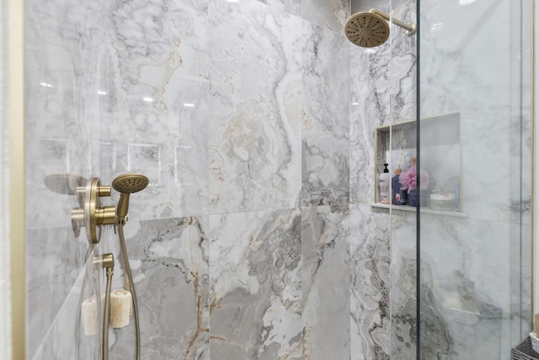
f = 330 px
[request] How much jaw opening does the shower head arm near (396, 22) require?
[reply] 18 mm
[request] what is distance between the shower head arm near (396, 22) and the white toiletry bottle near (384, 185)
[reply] 756 mm
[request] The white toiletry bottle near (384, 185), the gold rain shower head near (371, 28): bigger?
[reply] The gold rain shower head
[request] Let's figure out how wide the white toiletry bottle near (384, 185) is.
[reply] 50 mm
